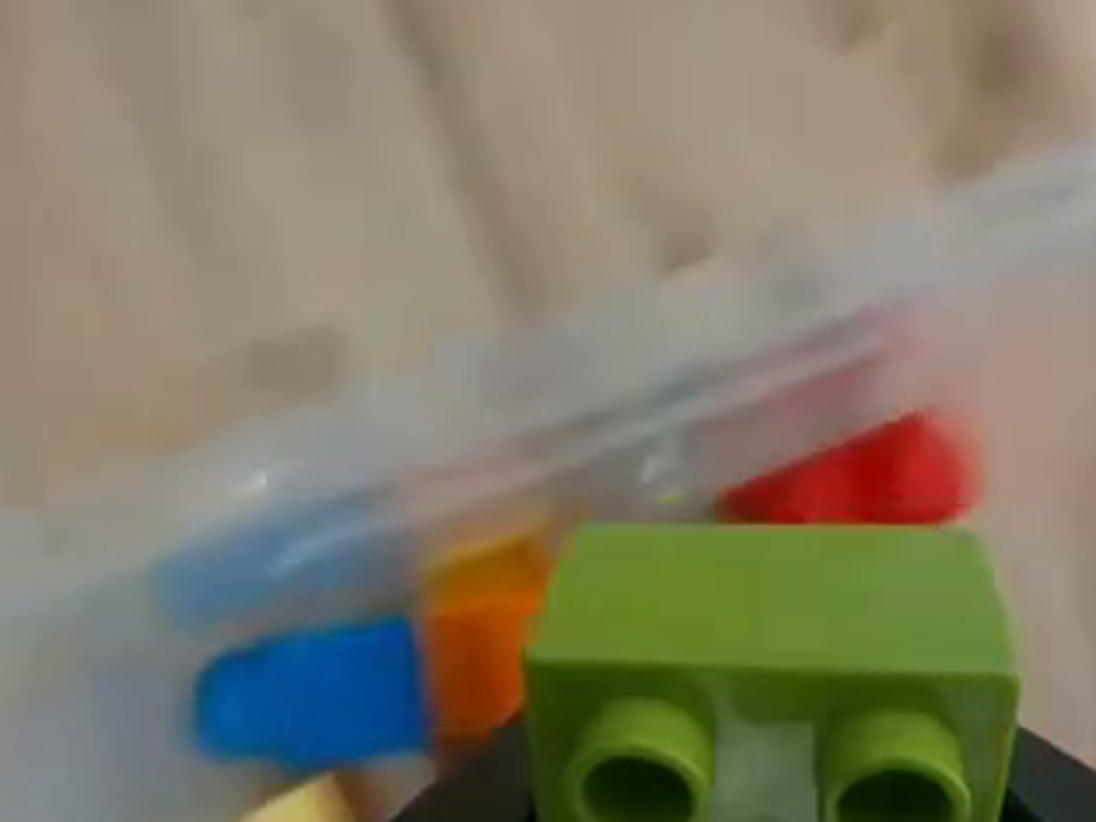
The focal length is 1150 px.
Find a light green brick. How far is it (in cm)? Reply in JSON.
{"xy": [772, 673], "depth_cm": 7.7}
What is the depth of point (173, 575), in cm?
30.0
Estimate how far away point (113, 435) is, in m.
0.298
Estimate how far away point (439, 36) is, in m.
0.313
